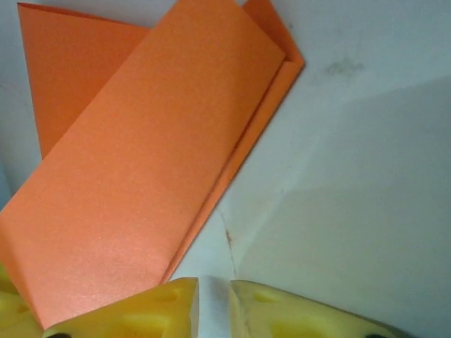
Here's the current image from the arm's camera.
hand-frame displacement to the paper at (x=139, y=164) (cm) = left 2, up 4, forward 0
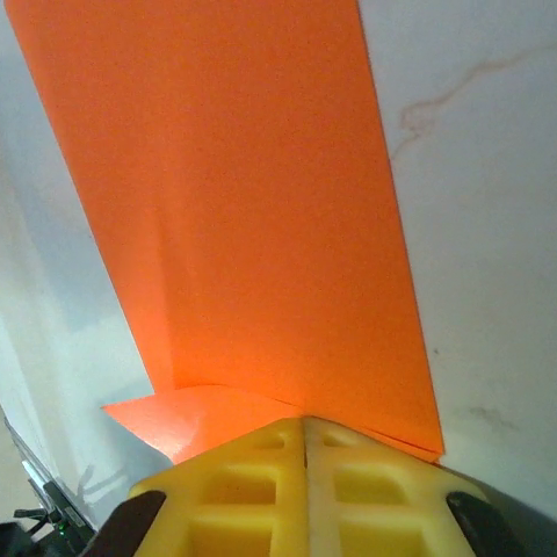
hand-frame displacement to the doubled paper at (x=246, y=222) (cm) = left 1, up 4, forward 1
